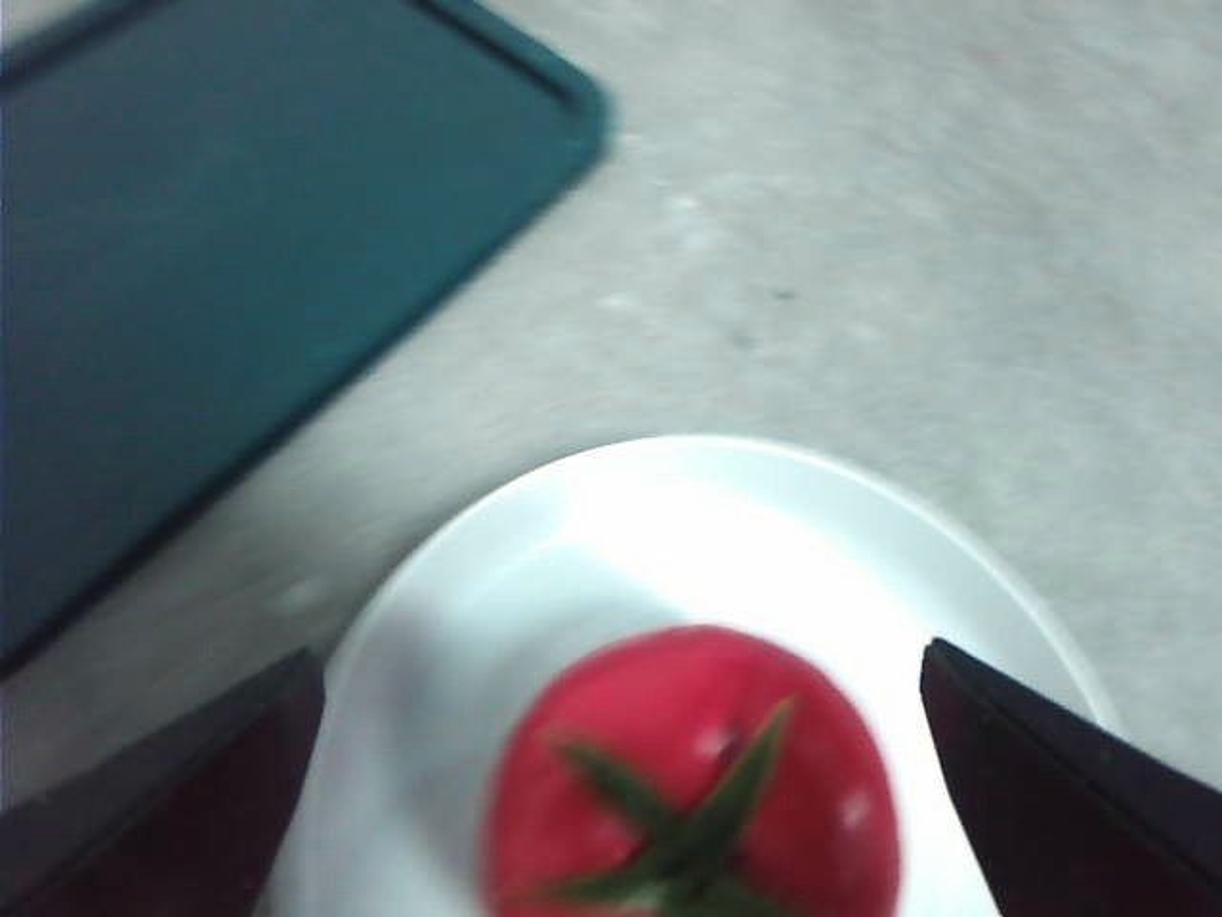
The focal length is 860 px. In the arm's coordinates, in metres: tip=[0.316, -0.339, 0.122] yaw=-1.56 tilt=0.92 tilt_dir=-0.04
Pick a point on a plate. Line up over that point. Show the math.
Plate: pixel (631, 537)
Where the gripper would land: (617, 734)
Gap right in the picture ~ 0.006 m
Gap up in the picture ~ 0.064 m
Picture right, in the arm's axes = (cos(yaw), sin(yaw)) = (cos(-1.56), sin(-1.56)) = (0.011, -1.000)
Picture up, in the arm's axes = (-sin(yaw), cos(yaw)) = (1.000, 0.011)
Move = gap right * picture right + gap up * picture up = 0.006 * (0.011, -1.000) + 0.064 * (1.000, 0.011) = (0.064, -0.005) m
Goal = tip + move = (0.316, -0.339) + (0.064, -0.005) = (0.380, -0.344) m
Length of the move = sqrt(0.064**2 + (-0.005)**2) = 0.064 m
Lined up before moving (within 0.02 m)? 0.064 >= 0.02, so no
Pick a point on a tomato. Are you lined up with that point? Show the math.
Tomato: pixel (692, 784)
Where the gripper would land: (617, 734)
Gap right in the picture ~ 0.013 m
Gap up in the picture ~ -0.008 m
Picture right, in the arm's axes = (cos(yaw), sin(yaw)) = (cos(-1.56), sin(-1.56)) = (0.011, -1.000)
Picture up, in the arm's axes = (-sin(yaw), cos(yaw)) = (1.000, 0.011)
Move = gap right * picture right + gap up * picture up = 0.013 * (0.011, -1.000) + (-0.008) * (1.000, 0.011) = (-0.008, -0.013) m
Goal = tip + move = (0.316, -0.339) + (-0.008, -0.013) = (0.308, -0.352) m
Length of the move = sqrt((-0.008)**2 + (-0.013)**2) = 0.015 m
Lined up (within 0.02 m)? 0.015 < 0.02, so yes
